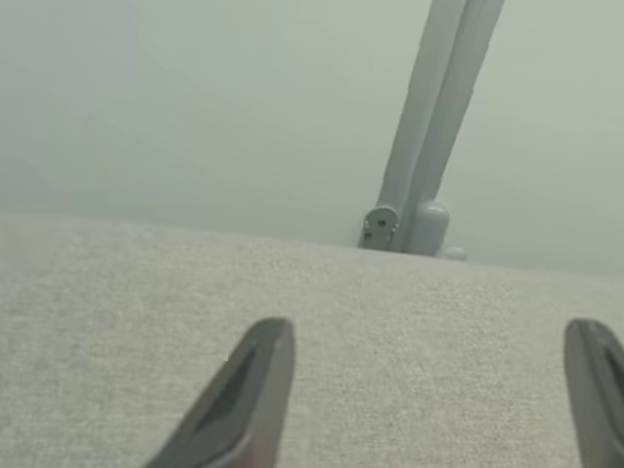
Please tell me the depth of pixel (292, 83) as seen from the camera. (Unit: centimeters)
66.2 centimeters

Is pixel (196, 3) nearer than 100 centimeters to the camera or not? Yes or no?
Yes

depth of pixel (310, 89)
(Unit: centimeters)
66.6 centimeters

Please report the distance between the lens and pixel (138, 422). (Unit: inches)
10.9 inches

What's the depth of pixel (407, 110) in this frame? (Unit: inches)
27.0 inches

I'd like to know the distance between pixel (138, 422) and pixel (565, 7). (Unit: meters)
0.566 meters

